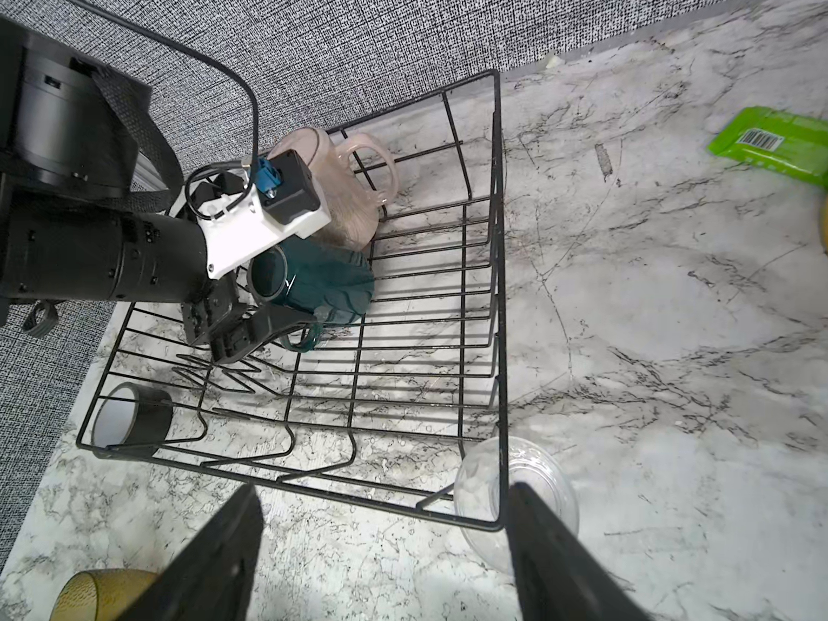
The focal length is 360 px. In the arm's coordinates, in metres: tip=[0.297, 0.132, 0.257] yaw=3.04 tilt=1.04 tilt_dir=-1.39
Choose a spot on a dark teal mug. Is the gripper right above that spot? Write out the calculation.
Dark teal mug: at (325, 290)
Spot straight below the gripper: (518, 519)
Gap right in the image ~ -0.126 m
Gap up in the image ~ 0.169 m
Image right, in the arm's axes = (cos(yaw), sin(yaw)) = (cos(3.04), sin(3.04)) = (-0.995, 0.101)
Image up, in the arm's axes = (-sin(yaw), cos(yaw)) = (-0.101, -0.995)
Move = gap right * image right + gap up * image up = -0.126 * (-0.995, 0.101) + 0.169 * (-0.101, -0.995) = (0.108, -0.181) m
Target = tip + move = (0.297, 0.132) + (0.108, -0.181) = (0.405, -0.049) m
Length of the move = sqrt(0.108**2 + (-0.181)**2) = 0.211 m
Lined up (within 0.02 m)? 0.211 >= 0.02, so no
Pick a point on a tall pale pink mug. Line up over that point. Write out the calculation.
Tall pale pink mug: at (351, 217)
Spot straight below the gripper: (518, 519)
Gap right in the image ~ -0.114 m
Gap up in the image ~ 0.262 m
Image right, in the arm's axes = (cos(yaw), sin(yaw)) = (cos(3.04), sin(3.04)) = (-0.995, 0.101)
Image up, in the arm's axes = (-sin(yaw), cos(yaw)) = (-0.101, -0.995)
Move = gap right * image right + gap up * image up = -0.114 * (-0.995, 0.101) + 0.262 * (-0.101, -0.995) = (0.087, -0.272) m
Target = tip + move = (0.297, 0.132) + (0.087, -0.272) = (0.384, -0.140) m
Length of the move = sqrt(0.087**2 + (-0.272)**2) = 0.286 m
Lined up before moving (within 0.02 m)? 0.286 >= 0.02, so no
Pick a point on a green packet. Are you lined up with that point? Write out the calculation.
Green packet: at (786, 144)
Spot straight below the gripper: (518, 519)
Gap right in the image ~ 0.252 m
Gap up in the image ~ 0.246 m
Image right, in the arm's axes = (cos(yaw), sin(yaw)) = (cos(3.04), sin(3.04)) = (-0.995, 0.101)
Image up, in the arm's axes = (-sin(yaw), cos(yaw)) = (-0.101, -0.995)
Move = gap right * image right + gap up * image up = 0.252 * (-0.995, 0.101) + 0.246 * (-0.101, -0.995) = (-0.276, -0.219) m
Target = tip + move = (0.297, 0.132) + (-0.276, -0.219) = (0.021, -0.087) m
Length of the move = sqrt((-0.276)**2 + (-0.219)**2) = 0.352 m
Lined up (within 0.02 m)? 0.352 >= 0.02, so no
